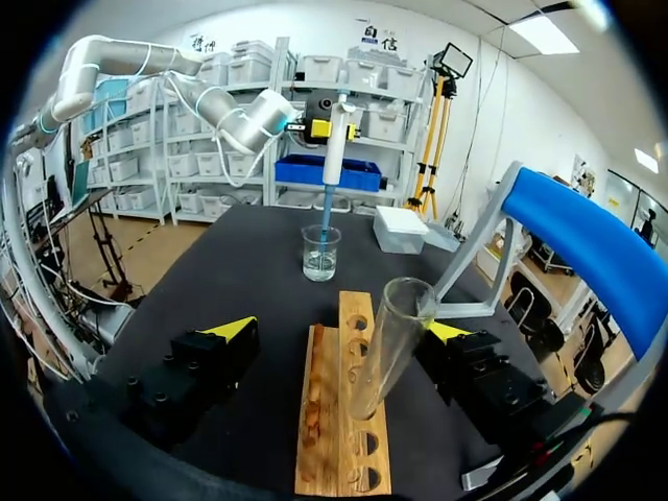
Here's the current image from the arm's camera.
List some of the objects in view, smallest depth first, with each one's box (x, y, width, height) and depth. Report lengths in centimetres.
- glass beaker: [302, 224, 39, 58], 35.7 cm
- white plastic container: [373, 207, 56, 48], 46.7 cm
- white storage bin: [302, 55, 40, 27], 126.4 cm
- white storage bin: [228, 54, 42, 32], 127.4 cm
- white storage bin: [387, 66, 37, 31], 131.0 cm
- white storage bin: [347, 59, 38, 29], 131.1 cm
- white storage bin: [365, 103, 41, 39], 144.5 cm
- white storage bin: [168, 153, 30, 24], 161.3 cm
- blue plastic bin: [276, 154, 106, 38], 163.3 cm
- white storage bin: [195, 152, 27, 24], 166.3 cm
- white storage bin: [226, 152, 36, 24], 168.7 cm
- white storage bin: [177, 190, 25, 23], 187.7 cm
- white storage bin: [277, 191, 40, 19], 208.2 cm
- white storage bin: [313, 193, 38, 20], 210.2 cm

